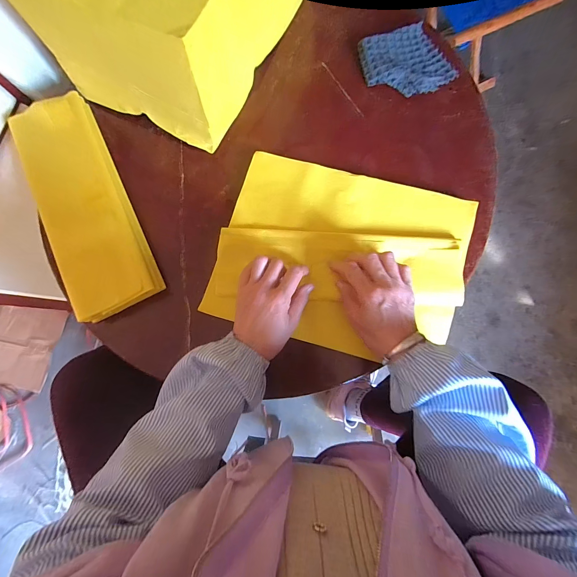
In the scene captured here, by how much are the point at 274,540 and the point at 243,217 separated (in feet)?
1.237

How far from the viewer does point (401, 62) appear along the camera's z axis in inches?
18.51

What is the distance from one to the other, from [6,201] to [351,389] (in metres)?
0.856

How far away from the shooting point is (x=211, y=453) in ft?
0.999

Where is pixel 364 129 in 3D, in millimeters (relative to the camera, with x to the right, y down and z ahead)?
(127, -265, 477)

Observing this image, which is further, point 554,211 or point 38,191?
point 554,211

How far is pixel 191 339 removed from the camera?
1.406 ft

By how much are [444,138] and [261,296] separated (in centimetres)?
38.5

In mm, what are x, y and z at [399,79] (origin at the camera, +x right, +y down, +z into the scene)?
(182, -343, 470)

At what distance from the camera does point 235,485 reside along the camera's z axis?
26.5 cm

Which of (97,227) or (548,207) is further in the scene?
(548,207)

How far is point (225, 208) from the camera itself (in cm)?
44.8

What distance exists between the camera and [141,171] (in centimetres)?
47.6

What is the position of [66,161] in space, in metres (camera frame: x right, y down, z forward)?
(-0.326, -0.187, 0.421)

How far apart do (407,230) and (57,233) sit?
51.3 cm

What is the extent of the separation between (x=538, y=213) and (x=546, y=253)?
17.0 cm

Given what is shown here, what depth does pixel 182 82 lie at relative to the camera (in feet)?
1.131

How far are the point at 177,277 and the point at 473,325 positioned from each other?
868mm

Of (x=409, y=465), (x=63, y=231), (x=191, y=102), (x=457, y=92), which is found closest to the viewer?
(x=409, y=465)

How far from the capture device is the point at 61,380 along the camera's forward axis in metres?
0.424

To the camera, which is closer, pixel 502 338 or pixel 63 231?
pixel 63 231

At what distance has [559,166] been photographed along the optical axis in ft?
3.208

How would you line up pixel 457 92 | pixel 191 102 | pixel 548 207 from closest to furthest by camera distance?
1. pixel 191 102
2. pixel 457 92
3. pixel 548 207
